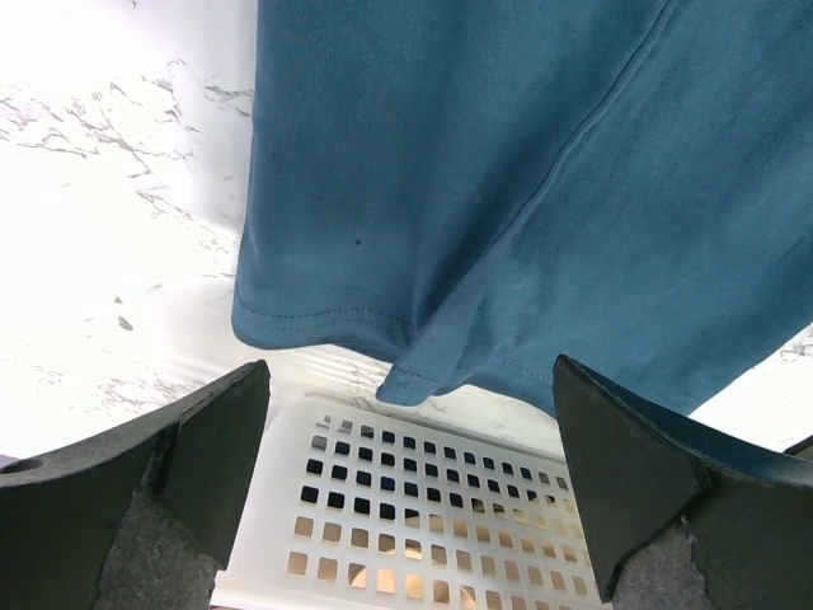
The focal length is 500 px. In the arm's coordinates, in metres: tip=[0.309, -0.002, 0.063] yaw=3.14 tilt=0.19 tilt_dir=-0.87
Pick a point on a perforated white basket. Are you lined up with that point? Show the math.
Perforated white basket: at (374, 511)
Going straight down, the gripper lands at: (422, 283)
Gap right in the picture ≈ -0.013 m
Gap up in the picture ≈ -0.077 m
Picture right, in the arm's axes = (cos(yaw), sin(yaw)) = (cos(3.14), sin(3.14)) = (-1.000, 0.002)
Picture up, in the arm's axes = (-sin(yaw), cos(yaw)) = (-0.002, -1.000)
Move = gap right × picture right + gap up × picture up = -0.013 × (-1.000, 0.002) + (-0.077) × (-0.002, -1.000) = (0.013, 0.077) m
New position = tip + move = (0.309, -0.002) + (0.013, 0.077) = (0.322, 0.075) m
Distance to move = √(0.013² + 0.077²) = 0.078 m
Lined up (within 0.02 m)? 0.078 ≥ 0.02, so no
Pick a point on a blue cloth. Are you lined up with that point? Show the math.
Blue cloth: at (498, 187)
Going straight down, the gripper lands at: (422, 283)
Gap right in the picture ≈ 0.023 m
Gap up in the picture ≈ 0.037 m
Picture right, in the arm's axes = (cos(yaw), sin(yaw)) = (cos(3.14), sin(3.14)) = (-1.000, 0.002)
Picture up, in the arm's axes = (-sin(yaw), cos(yaw)) = (-0.002, -1.000)
Move = gap right × picture right + gap up × picture up = 0.023 × (-1.000, 0.002) + 0.037 × (-0.002, -1.000) = (-0.023, -0.037) m
New position = tip + move = (0.309, -0.002) + (-0.023, -0.037) = (0.286, -0.039) m
Distance to move = √((-0.023)² + (-0.037)²) = 0.044 m
Lined up (within 0.02 m)? 0.044 ≥ 0.02, so no
